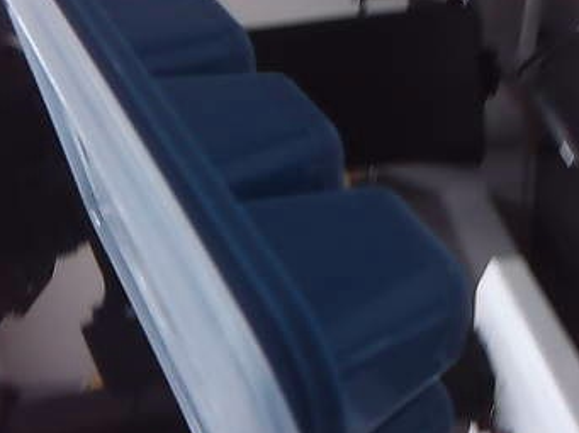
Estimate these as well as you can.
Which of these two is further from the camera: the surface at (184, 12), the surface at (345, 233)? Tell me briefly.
The surface at (184, 12), by depth.
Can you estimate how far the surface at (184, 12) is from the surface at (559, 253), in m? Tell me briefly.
Around 2.63 m, point to point.
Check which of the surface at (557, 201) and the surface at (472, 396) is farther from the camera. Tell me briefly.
the surface at (557, 201)
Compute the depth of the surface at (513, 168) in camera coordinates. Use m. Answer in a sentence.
That's 2.79 m.
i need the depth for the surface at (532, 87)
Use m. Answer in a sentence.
It's 2.36 m away.
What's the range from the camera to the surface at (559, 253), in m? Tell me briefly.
2.59 m.
